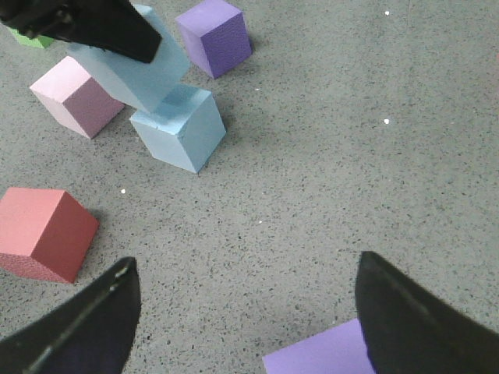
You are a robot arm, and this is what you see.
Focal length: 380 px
> From the camera's view, which of left or right makes the statement 'the purple cube at column 212, row 27 lies to the ___ of the pink cube at column 47, row 230' untrue?
left
> Cutting a strip off one side of this photo to lose the purple cube at column 212, row 27 but keep the pink cube at column 47, row 230, which side should I cut, right or left?
right
> If y coordinates were measured upward from the bottom edge of the photo, which of the pink cube at column 47, row 230 or the purple cube at column 212, row 27 would have the smaller y?
the pink cube
